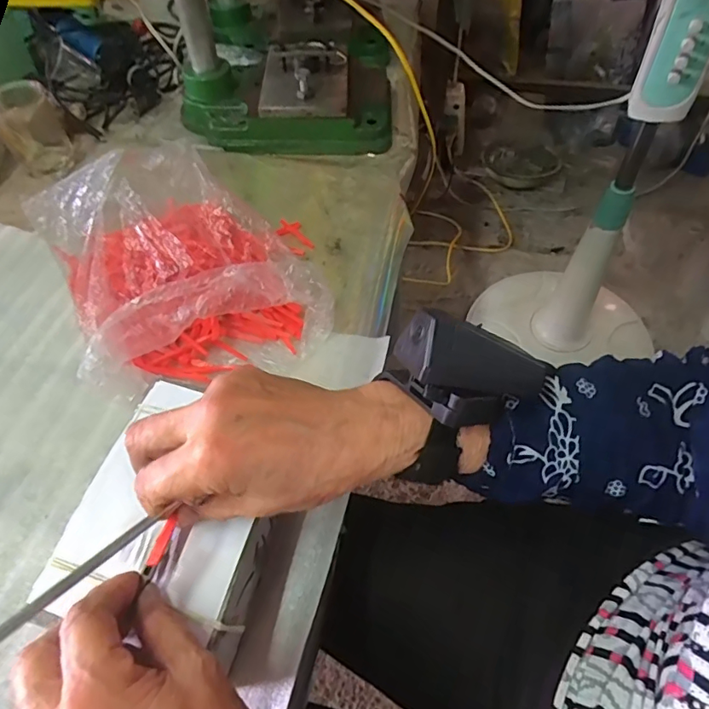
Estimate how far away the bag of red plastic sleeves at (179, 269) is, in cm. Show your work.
Opposite edges: (126, 148), (207, 383)
Physical span ≈ 19.9 cm
Apparent span = √((207 - 126)² + (383 - 148)²) = 249 px
Focal length ≈ 510 px
Distance = focal length × physical span / apparent span = 510 × 19.9 / 249 = 40.8 cm
